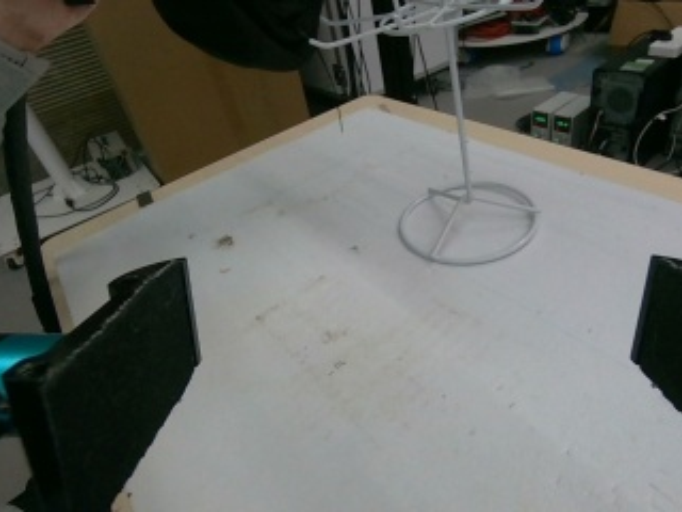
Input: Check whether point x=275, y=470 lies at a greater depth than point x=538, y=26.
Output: No
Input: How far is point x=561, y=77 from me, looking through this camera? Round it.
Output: Approx. 253cm
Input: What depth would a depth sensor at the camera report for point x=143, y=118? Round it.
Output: Approx. 195cm
